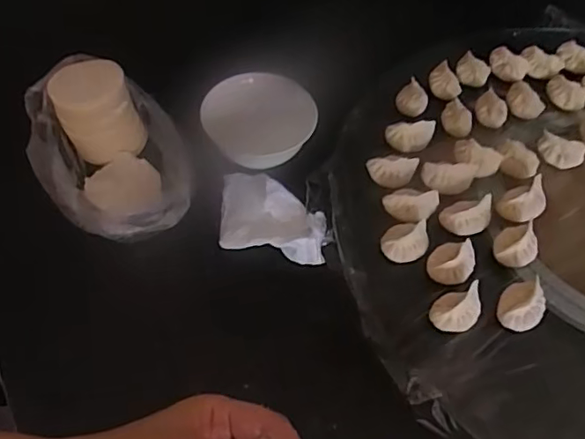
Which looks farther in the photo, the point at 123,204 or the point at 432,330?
the point at 123,204

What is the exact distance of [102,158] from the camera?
0.627 metres

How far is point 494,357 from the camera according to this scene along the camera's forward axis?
0.476m

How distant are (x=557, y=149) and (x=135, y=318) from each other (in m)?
0.478

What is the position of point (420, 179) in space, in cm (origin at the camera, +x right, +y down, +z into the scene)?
(13.0, -4.1, 58.0)

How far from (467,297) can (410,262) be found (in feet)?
0.218

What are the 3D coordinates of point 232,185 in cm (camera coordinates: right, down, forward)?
(-6.5, -3.6, 60.3)

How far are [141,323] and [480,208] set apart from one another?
356 mm

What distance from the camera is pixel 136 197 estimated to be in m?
0.575

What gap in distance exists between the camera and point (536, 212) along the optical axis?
558 millimetres

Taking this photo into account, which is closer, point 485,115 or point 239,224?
point 239,224

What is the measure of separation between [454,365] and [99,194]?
0.382m

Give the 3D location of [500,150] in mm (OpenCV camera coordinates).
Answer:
(217, -72, 597)

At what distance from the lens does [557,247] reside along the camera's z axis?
1.839ft

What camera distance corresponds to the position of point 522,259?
20.55 inches

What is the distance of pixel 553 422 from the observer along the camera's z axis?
1.464ft

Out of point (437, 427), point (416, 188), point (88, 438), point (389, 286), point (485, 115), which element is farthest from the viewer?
point (485, 115)

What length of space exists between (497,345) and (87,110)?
1.479 feet

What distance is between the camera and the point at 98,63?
0.607 m

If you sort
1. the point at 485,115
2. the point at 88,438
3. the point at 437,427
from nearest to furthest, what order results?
the point at 88,438 → the point at 437,427 → the point at 485,115

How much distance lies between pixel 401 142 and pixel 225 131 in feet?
0.665

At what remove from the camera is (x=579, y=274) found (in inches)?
21.57

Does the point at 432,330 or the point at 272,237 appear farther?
the point at 272,237
